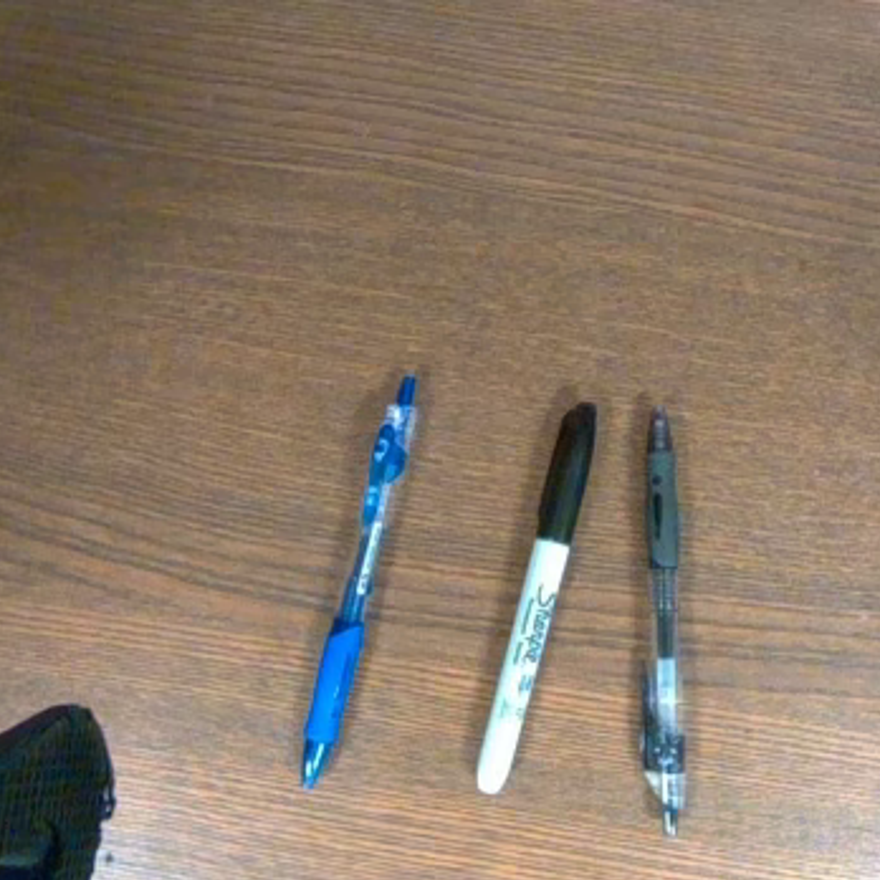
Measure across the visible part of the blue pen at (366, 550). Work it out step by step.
True size ≈ 14.5 cm
Edges: (308, 788), (410, 376)
Size in pixels = √((410 − 308)² + (788 − 376)²) = 424 px
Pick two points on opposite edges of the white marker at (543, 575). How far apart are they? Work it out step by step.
True size ≈ 13.6 cm
Edges: (491, 791), (585, 403)
Size in pixels = √((585 − 491)² + (791 − 403)²) = 399 px
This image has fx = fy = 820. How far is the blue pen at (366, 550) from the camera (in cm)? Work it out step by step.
Depth = focal length × true size ÷ size in pixels = 820 × 14.5 ÷ 424 = 28.0 cm
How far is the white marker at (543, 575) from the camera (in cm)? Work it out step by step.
Depth = focal length × true size ÷ size in pixels = 820 × 13.6 ÷ 399 = 27.9 cm
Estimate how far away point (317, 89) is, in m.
0.319
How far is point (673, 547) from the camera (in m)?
0.285
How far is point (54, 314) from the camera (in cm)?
30.5
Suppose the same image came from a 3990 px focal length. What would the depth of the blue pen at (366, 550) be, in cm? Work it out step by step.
Depth = focal length × true size ÷ size in pixels = 3990 × 14.5 ÷ 424 = 136.5 cm
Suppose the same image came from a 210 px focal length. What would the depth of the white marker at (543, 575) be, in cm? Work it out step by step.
Depth = focal length × true size ÷ size in pixels = 210 × 13.6 ÷ 399 = 7.2 cm
